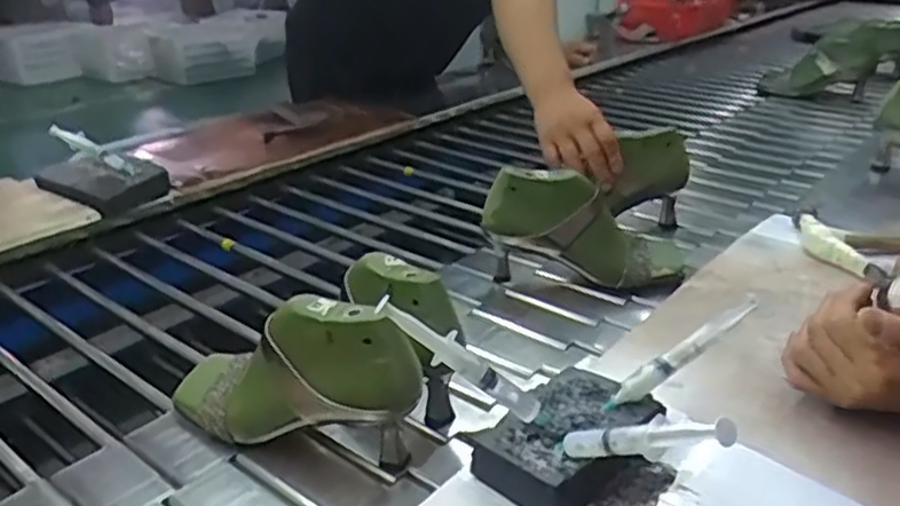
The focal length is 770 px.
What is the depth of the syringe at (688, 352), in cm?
57.1
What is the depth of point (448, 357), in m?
0.524
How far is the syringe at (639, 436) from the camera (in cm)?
46.0
